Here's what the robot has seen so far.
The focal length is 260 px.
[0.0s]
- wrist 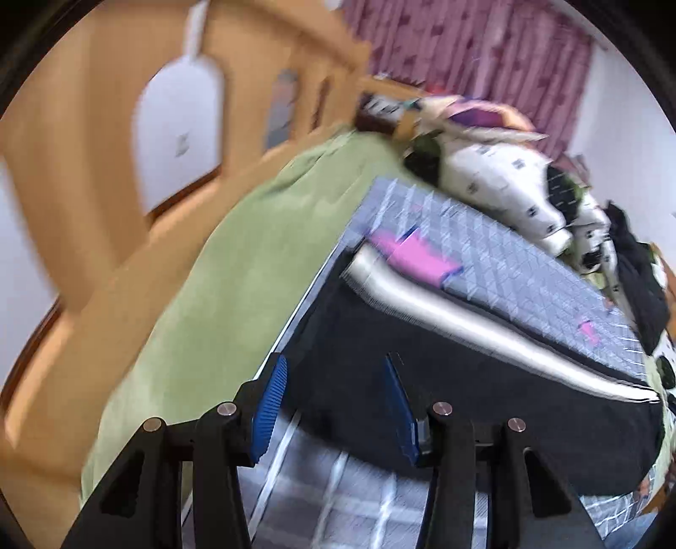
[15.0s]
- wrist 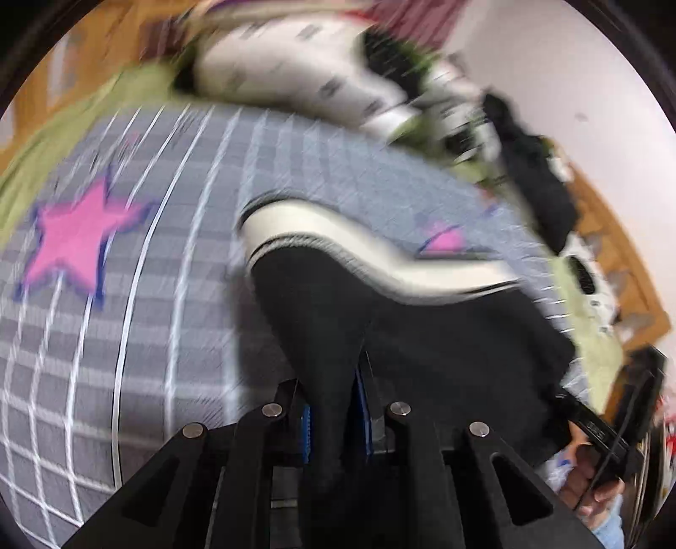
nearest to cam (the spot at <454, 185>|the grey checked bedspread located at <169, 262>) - the grey checked bedspread located at <169, 262>
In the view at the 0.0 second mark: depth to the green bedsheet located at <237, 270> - 0.257 m
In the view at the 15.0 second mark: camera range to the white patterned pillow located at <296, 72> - 0.306 m
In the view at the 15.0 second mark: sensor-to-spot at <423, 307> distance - 0.178 m
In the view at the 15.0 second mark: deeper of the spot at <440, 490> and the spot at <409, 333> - the spot at <409, 333>
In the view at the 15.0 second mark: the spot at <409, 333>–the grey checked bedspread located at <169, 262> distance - 0.187 m
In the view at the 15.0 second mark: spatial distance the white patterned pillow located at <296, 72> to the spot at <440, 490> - 0.488 m
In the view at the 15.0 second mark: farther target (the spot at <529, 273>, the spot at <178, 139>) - the spot at <529, 273>
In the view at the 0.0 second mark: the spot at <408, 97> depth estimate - 0.717 m
